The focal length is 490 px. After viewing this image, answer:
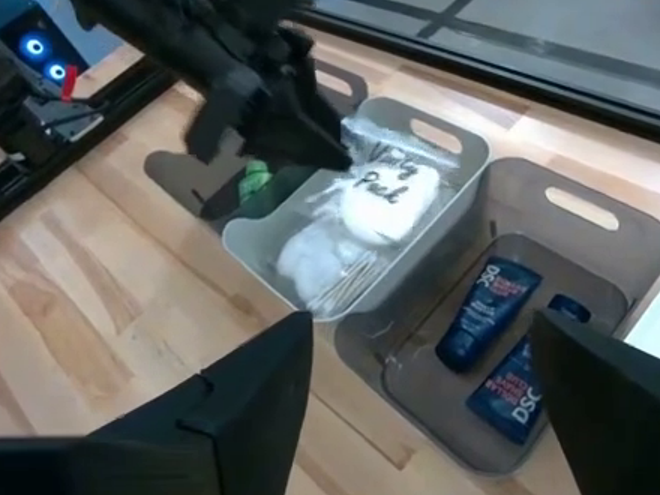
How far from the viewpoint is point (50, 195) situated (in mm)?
642

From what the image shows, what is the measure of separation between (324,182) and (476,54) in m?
0.247

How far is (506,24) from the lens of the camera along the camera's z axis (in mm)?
2025

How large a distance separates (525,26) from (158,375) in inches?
82.65

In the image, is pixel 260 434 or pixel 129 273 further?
pixel 129 273

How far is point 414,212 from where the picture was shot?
0.363 m

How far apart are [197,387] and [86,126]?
26.78 inches

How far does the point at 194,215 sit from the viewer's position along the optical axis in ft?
1.771

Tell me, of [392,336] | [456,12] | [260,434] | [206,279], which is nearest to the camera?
[260,434]

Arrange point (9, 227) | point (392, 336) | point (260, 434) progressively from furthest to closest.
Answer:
1. point (9, 227)
2. point (392, 336)
3. point (260, 434)

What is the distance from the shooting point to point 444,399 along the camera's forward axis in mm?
346

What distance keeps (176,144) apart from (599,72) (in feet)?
5.534

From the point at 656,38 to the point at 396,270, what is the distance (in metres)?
1.972

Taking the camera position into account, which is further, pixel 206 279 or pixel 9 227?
pixel 9 227

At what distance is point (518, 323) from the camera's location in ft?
1.172

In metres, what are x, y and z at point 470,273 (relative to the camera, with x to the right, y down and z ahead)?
(0.117, 0.022, 0.396)

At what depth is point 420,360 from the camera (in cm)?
36.9

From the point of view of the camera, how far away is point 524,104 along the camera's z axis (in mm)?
488

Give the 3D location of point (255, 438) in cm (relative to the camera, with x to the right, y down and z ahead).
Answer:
(-1.1, 2.8, 7.3)

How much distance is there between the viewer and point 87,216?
0.595m

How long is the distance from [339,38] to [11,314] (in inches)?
19.68

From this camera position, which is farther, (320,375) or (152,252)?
(152,252)

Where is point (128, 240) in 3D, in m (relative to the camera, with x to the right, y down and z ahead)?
(-0.213, -0.007, 0.550)
